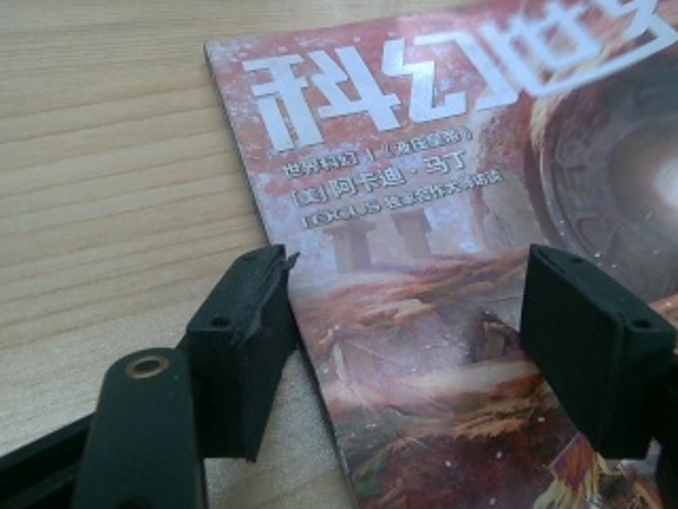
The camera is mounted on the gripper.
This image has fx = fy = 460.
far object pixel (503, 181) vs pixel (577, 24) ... pixel (577, 24)
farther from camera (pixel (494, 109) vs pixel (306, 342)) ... pixel (494, 109)
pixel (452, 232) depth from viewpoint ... 12.2 cm
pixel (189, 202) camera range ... 12.8 cm
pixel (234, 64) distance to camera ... 14.9 cm
